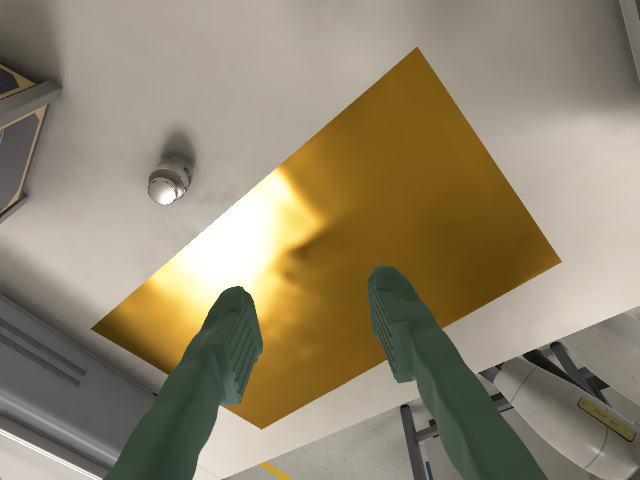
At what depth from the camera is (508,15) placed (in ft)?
0.784

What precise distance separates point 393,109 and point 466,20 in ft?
0.212

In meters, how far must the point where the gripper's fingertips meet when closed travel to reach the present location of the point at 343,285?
0.178

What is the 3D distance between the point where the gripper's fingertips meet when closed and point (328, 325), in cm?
20.8

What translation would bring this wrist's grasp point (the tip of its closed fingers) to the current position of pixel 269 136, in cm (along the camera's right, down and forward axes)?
(-3.2, -10.2, 10.3)

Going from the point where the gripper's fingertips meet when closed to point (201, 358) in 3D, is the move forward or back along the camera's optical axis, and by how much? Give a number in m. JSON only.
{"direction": "back", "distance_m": 0.040}

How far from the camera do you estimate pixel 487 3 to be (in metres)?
0.235

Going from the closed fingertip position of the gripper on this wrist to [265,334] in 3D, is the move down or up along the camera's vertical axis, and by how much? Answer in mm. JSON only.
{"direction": "down", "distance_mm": 58}

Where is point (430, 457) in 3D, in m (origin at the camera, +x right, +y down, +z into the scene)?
(0.488, 0.960, 1.786)

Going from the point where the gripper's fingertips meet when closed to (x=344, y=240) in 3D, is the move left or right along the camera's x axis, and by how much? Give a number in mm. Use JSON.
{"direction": "right", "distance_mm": 22}

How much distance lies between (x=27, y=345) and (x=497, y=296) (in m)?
0.400

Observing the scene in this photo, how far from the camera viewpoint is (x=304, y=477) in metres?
2.208

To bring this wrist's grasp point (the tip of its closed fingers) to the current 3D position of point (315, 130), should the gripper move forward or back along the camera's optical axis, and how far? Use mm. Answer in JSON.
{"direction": "forward", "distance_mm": 101}

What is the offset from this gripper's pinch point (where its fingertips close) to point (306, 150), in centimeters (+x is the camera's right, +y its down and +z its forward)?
(-0.7, -9.4, 10.8)

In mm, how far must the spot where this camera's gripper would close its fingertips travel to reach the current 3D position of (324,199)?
144

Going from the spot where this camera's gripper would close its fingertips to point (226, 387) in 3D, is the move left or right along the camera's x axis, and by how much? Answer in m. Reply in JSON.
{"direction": "left", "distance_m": 0.030}

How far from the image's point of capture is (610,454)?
69.4 cm

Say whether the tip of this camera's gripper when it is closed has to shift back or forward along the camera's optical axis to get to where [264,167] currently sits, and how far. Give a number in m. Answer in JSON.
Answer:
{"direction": "forward", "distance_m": 0.115}

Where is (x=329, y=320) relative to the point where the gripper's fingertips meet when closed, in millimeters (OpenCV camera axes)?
(11, 43, 199)

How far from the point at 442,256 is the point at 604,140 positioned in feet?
0.454
